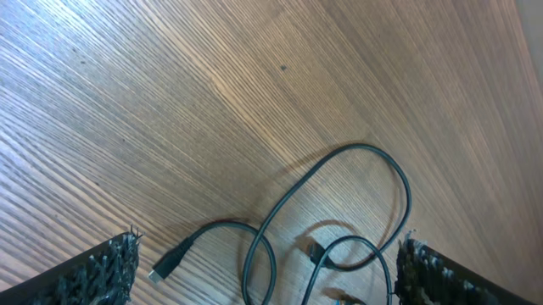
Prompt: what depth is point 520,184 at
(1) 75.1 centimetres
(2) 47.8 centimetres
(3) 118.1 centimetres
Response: (2) 47.8 centimetres

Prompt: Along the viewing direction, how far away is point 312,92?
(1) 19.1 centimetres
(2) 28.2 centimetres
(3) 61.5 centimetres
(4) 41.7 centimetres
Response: (2) 28.2 centimetres

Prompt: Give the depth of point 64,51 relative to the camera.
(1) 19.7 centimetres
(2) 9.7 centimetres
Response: (1) 19.7 centimetres

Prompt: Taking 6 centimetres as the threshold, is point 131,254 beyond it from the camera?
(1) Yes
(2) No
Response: (1) Yes

